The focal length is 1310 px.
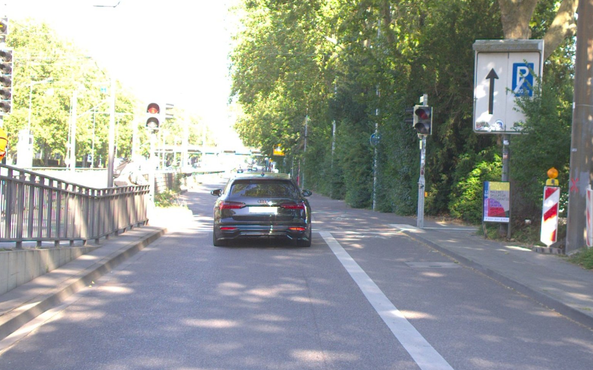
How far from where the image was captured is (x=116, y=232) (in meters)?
23.9

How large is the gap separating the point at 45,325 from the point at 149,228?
54.3 ft

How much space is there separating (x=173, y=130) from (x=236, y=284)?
17.0 meters

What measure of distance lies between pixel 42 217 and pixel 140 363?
616 centimetres

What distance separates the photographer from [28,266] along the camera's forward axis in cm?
1485

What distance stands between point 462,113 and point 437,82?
4782 mm

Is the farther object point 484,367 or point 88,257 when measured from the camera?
point 88,257

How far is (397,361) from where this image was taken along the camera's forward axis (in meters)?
11.0

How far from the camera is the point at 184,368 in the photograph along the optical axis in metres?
10.5

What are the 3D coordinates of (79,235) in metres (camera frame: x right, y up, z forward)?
(-3.25, -0.75, 19.67)

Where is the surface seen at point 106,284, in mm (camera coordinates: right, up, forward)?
(-2580, -1340, 17802)

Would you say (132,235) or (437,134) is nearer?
(132,235)

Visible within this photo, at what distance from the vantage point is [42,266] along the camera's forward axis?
15.7 metres

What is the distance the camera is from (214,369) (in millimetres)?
10495

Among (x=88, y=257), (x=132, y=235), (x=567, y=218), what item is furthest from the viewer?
(x=132, y=235)

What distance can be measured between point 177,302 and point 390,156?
3695 centimetres

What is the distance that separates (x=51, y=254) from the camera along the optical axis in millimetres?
17106

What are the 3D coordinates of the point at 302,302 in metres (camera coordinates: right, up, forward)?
(0.07, -1.40, 15.71)

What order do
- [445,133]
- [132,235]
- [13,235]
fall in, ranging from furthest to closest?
[445,133] > [132,235] > [13,235]

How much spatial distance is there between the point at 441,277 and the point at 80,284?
19.1ft

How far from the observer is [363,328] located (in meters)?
13.4

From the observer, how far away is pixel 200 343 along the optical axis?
473 inches
